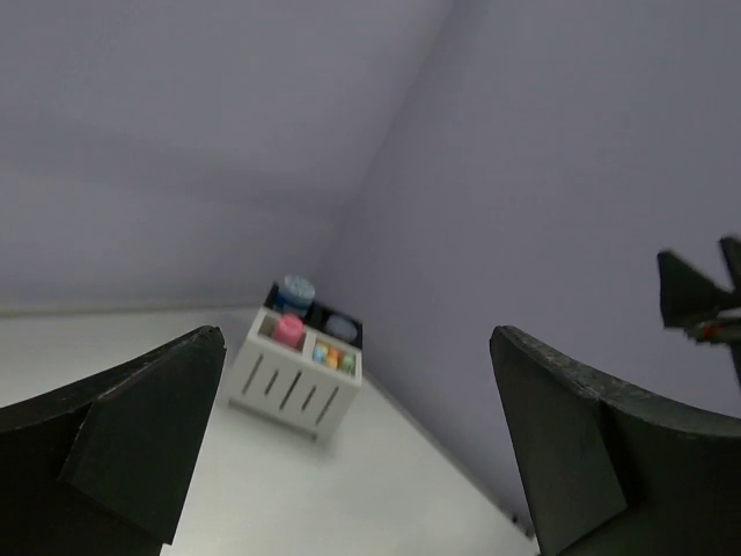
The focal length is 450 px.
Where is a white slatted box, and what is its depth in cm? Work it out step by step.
Position in the image: (279, 382)
Endpoints: (240, 352), (351, 401)
Apparent span = √((351 − 240)² + (401 − 352)²) = 121 px
Real span ≈ 18.3 cm
Distance = focal length × real span / apparent span = 450 × 18.3 / 121 = 68.1 cm
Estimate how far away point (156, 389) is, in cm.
10.7
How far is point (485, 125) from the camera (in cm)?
89.3
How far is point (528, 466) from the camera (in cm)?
11.8
